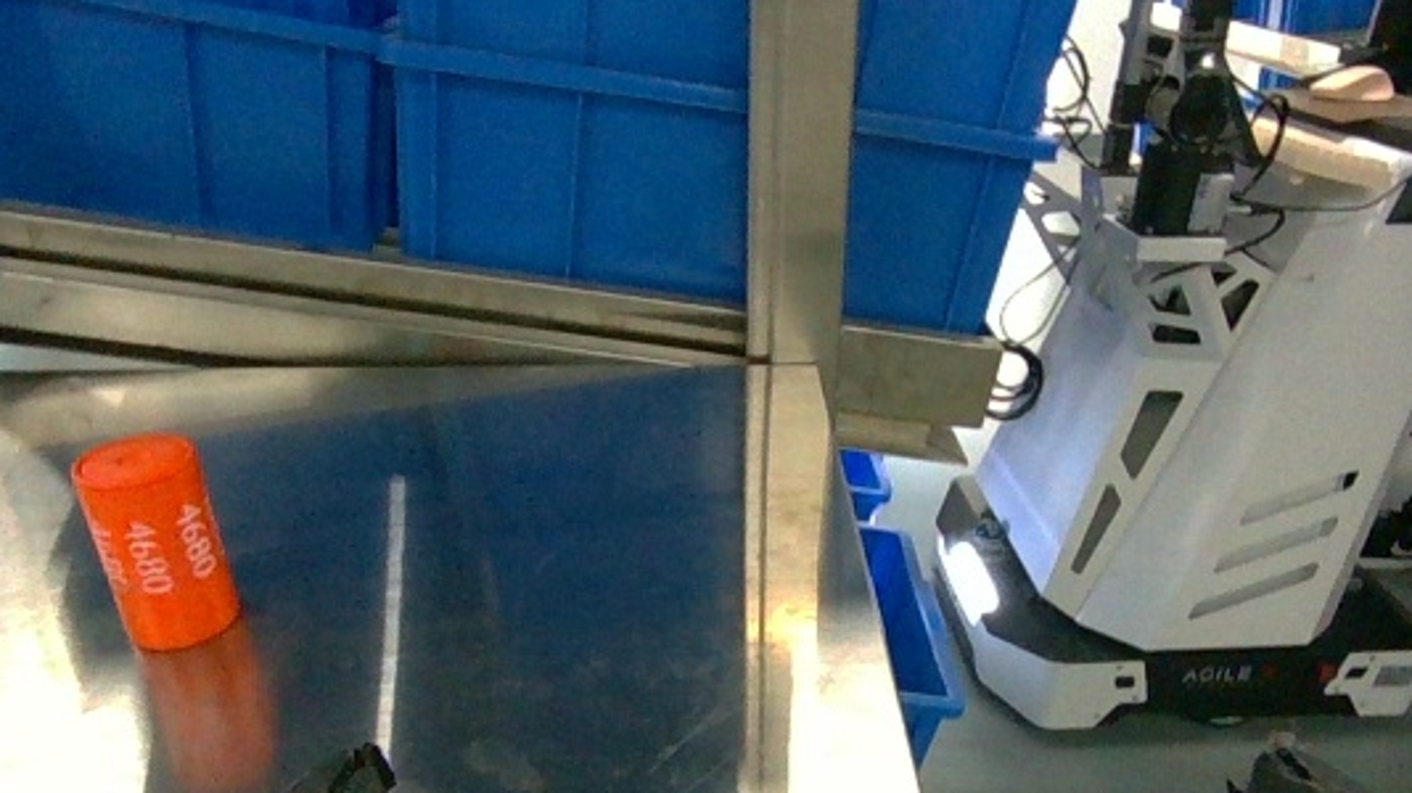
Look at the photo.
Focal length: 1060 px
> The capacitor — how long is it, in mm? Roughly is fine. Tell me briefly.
around 93 mm
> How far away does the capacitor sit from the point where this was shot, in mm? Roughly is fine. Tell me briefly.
Roughly 434 mm from the viewpoint.
